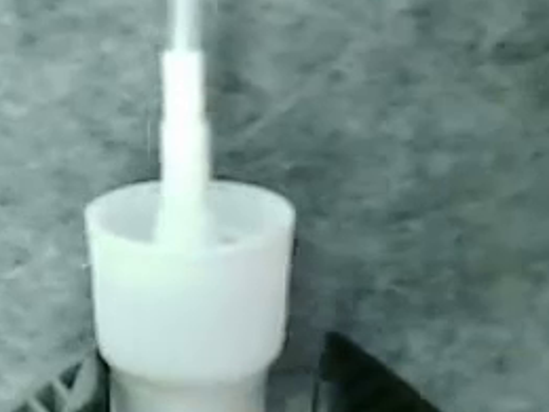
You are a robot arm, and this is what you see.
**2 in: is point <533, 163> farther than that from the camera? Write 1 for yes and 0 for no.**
1

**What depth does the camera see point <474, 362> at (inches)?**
5.2

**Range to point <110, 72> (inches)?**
4.7

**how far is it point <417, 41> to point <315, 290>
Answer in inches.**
1.4

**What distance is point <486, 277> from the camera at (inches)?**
5.1

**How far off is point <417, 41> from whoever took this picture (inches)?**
4.7

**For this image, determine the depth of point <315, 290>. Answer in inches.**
5.1

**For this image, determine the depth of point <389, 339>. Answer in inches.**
5.2

